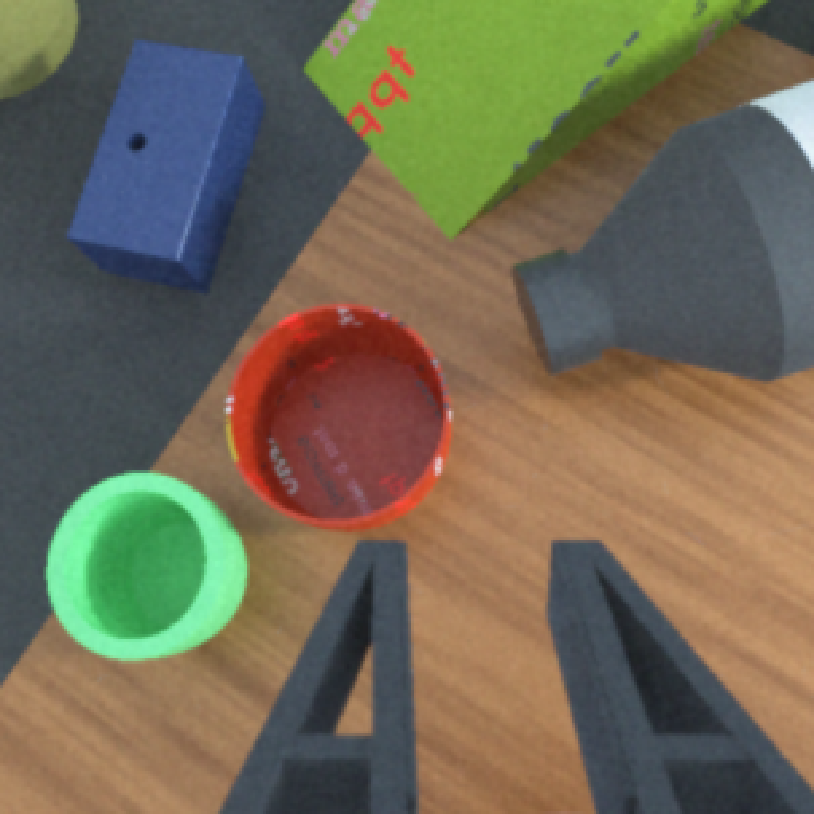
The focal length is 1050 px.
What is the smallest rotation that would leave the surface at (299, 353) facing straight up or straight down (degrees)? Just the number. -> 83
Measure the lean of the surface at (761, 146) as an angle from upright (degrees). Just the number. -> 68
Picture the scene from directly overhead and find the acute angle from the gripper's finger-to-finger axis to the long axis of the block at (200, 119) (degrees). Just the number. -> 75
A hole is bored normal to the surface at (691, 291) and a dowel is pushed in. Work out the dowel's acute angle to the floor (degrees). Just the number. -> 47
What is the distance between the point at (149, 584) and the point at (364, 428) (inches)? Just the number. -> 3
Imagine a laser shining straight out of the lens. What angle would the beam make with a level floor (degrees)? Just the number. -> 76
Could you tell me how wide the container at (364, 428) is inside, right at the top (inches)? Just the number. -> 2
